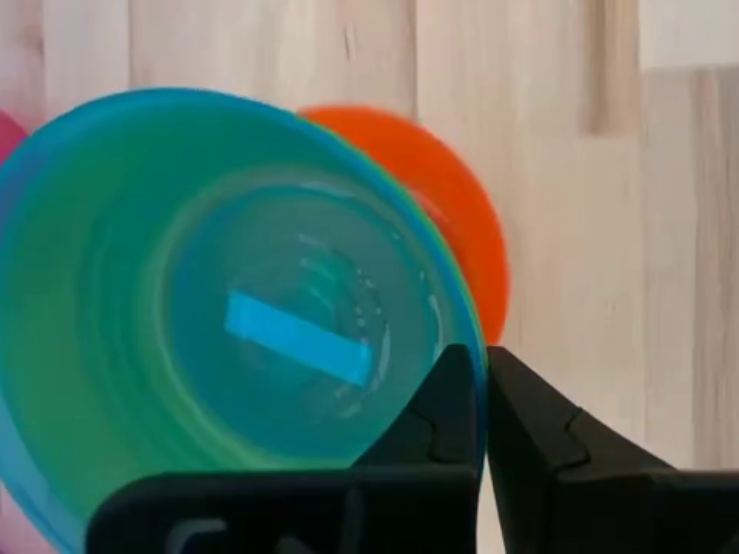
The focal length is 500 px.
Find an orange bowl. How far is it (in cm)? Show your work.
Location: (397, 143)
Edge pixels: (355, 106), (509, 292)
Size in pixels = sqrt((509 - 355)^2 + (292 - 106)^2) = 241 px
True size ≈ 10.5 cm
Depth = focal length * true size / size in pixels = 500 * 10.5 / 241 = 21.8 cm
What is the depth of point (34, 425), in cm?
12.3
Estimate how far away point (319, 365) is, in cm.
13.6
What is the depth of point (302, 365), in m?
0.136
